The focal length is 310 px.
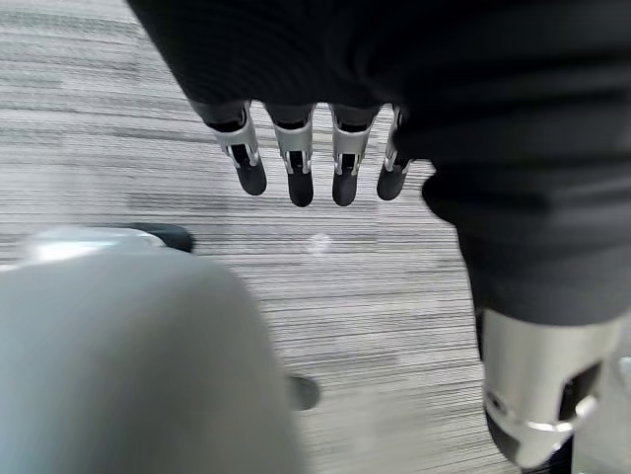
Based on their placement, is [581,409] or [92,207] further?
[92,207]

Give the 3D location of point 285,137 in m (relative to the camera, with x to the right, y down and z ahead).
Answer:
(-0.018, -0.056, 0.148)

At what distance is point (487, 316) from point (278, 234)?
1.620 ft

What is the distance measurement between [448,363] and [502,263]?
0.677 m

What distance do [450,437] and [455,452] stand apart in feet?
0.137

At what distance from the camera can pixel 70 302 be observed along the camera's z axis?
0.178 metres

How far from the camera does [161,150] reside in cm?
49.0

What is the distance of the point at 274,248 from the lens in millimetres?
549

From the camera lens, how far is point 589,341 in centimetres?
6.0

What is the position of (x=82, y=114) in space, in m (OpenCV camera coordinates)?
(-0.362, -0.212, 0.466)

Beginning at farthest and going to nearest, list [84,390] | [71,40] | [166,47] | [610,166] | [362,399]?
[362,399] > [71,40] > [84,390] > [166,47] > [610,166]

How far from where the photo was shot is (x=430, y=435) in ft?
2.162

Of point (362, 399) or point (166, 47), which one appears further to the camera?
point (362, 399)

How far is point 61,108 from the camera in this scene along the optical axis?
460mm

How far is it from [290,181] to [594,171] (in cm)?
15.3

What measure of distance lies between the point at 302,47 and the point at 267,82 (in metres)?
0.015

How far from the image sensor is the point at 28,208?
0.460 meters

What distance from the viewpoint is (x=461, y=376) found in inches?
26.22

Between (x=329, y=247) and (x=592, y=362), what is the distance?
0.514 metres

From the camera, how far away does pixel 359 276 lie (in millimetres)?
593

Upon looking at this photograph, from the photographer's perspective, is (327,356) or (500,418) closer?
(500,418)

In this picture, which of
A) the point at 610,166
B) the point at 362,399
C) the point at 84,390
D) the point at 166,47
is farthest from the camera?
the point at 362,399

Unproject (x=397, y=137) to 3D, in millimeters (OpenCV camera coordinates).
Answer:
(16, -25, 66)
